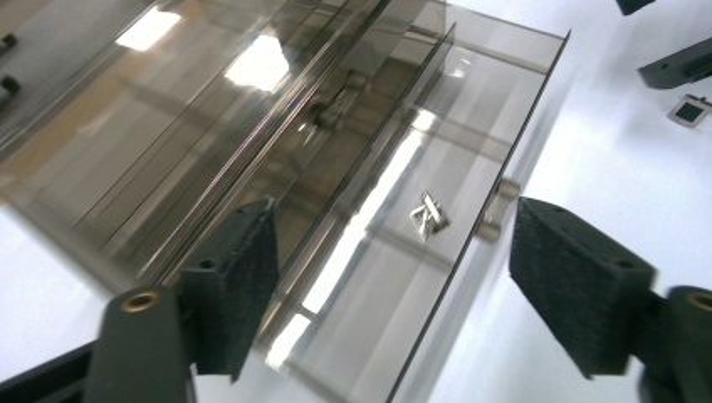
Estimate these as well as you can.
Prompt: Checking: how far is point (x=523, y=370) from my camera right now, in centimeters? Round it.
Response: 18 cm

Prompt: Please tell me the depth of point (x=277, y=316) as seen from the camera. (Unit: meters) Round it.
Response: 0.21 m

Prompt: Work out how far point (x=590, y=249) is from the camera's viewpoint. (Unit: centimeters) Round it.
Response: 7 cm

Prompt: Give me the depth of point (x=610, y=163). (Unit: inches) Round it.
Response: 9 in

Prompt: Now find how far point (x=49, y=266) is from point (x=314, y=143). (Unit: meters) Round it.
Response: 0.23 m

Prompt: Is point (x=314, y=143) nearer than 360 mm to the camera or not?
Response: yes

